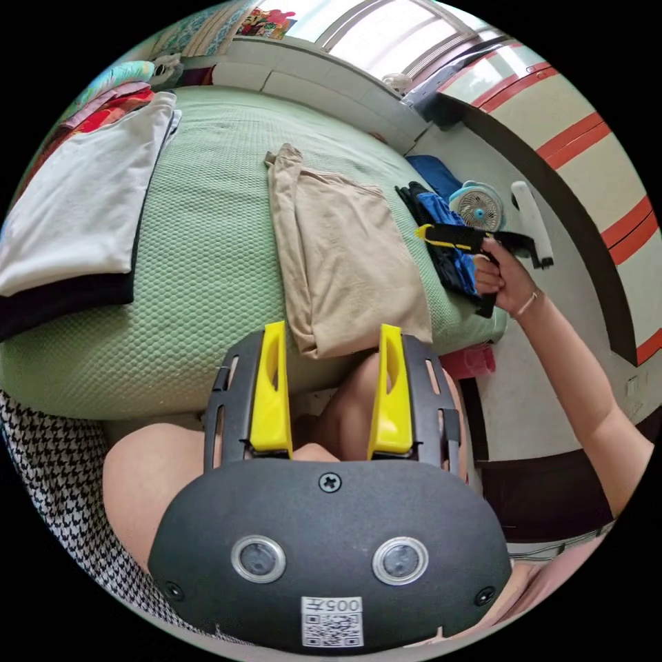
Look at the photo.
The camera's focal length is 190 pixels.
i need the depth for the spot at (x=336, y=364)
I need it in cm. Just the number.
24.9
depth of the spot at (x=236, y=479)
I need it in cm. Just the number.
4.3
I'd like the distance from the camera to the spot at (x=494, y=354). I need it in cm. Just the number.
101.5
